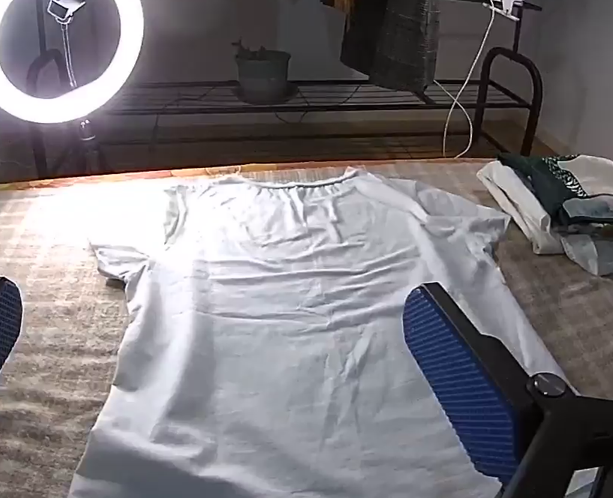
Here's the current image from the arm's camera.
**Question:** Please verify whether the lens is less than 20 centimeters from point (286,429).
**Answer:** no

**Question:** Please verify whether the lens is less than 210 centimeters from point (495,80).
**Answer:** yes

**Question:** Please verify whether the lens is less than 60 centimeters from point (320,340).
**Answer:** yes

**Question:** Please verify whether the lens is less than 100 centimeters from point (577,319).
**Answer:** yes

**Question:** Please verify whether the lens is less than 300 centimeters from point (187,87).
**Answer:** yes

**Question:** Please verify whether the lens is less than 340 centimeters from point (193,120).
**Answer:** yes

